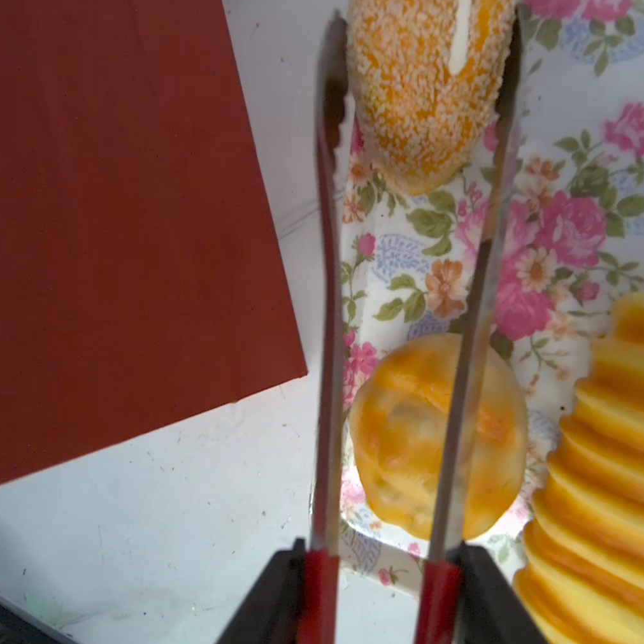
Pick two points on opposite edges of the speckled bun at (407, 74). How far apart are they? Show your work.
Actual span ≈ 5.6 cm
Edges: (349, 74), (503, 74)
Span in the image = 503 − 349 = 154 px
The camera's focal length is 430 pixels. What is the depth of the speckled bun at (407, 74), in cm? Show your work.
Distance from the camera = focal length × actual span / span in the image = 430 × 5.6 / 154 = 15.6 cm
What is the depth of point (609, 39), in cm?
17.3
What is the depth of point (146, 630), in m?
0.293
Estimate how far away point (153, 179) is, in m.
0.160
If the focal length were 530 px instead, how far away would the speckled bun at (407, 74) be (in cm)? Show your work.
Distance from the camera = focal length × actual span / span in the image = 530 × 5.6 / 154 = 19.3 cm
